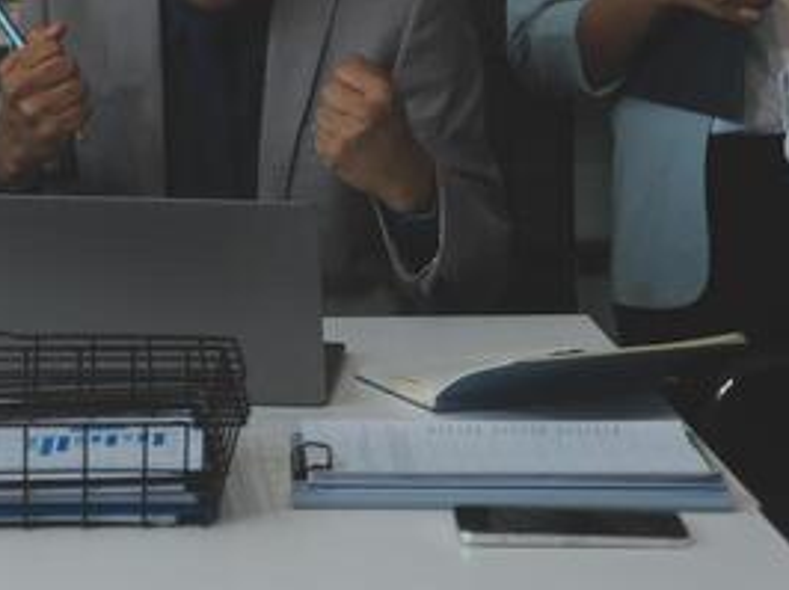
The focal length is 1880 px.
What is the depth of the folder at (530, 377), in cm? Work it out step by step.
Opposite edges: (362, 382), (749, 343)
Real span ~ 29.5 cm
Span in the image = sqrt((749 - 362)**2 + (382 - 343)**2) = 389 px
Depth = focal length * real span / span in the image = 1880 * 29.5 / 389 = 142.6 cm
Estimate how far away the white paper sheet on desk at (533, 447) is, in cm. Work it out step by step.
Opposite edges: (293, 453), (701, 453)
Real span ~ 28.6 cm
Span in the image = 701 - 293 = 408 px
Depth = focal length * real span / span in the image = 1880 * 28.6 / 408 = 131.8 cm
